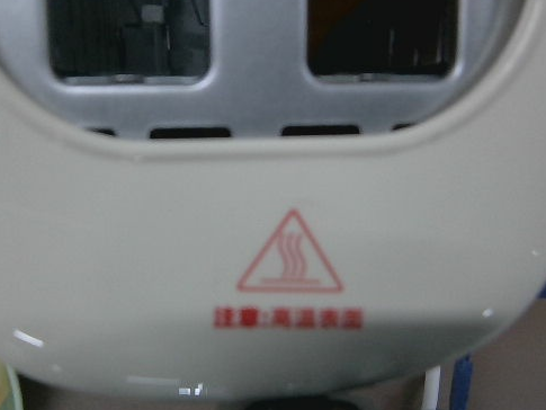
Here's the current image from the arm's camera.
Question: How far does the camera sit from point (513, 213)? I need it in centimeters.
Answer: Looks like 9.2cm.

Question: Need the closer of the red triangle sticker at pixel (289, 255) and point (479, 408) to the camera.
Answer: That would be the red triangle sticker at pixel (289, 255).

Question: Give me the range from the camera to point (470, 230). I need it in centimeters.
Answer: Its depth is about 9.2cm.

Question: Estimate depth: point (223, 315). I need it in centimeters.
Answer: The depth is 8.9cm.

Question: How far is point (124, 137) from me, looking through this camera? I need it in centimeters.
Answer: I'd say 8.6cm.

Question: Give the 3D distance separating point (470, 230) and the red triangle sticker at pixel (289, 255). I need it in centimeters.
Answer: My estimate is 3.2cm.

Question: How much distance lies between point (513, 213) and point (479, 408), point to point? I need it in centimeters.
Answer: It comes to 22.3cm.

